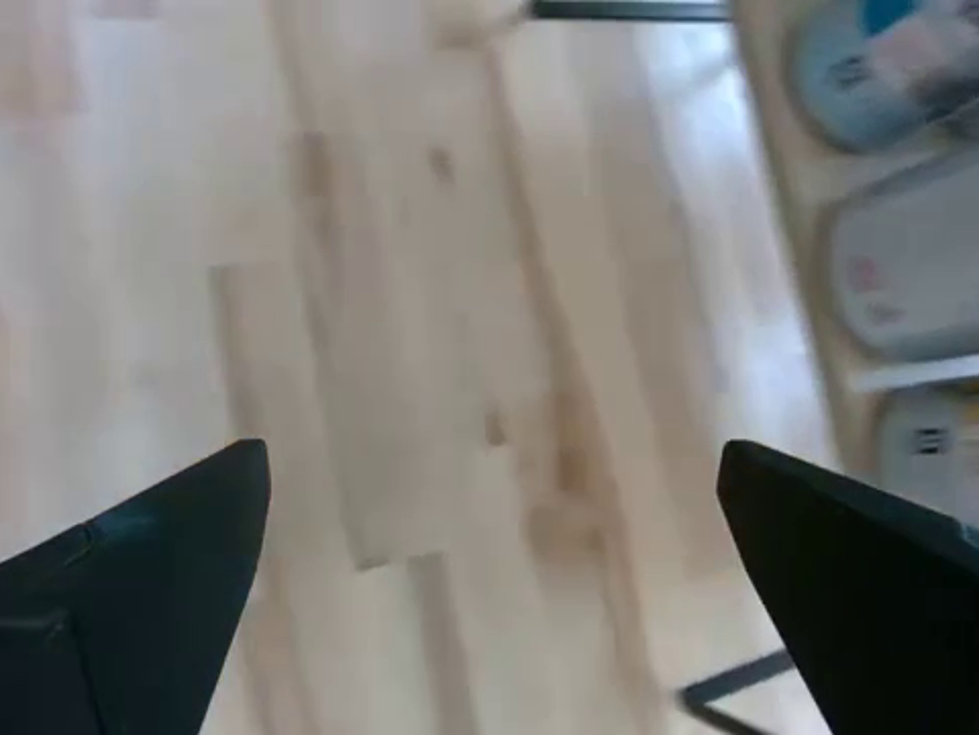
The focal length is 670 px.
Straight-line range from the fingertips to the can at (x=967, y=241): 16cm.
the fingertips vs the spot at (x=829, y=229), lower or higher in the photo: Lower.
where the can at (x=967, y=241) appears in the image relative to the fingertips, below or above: Above.
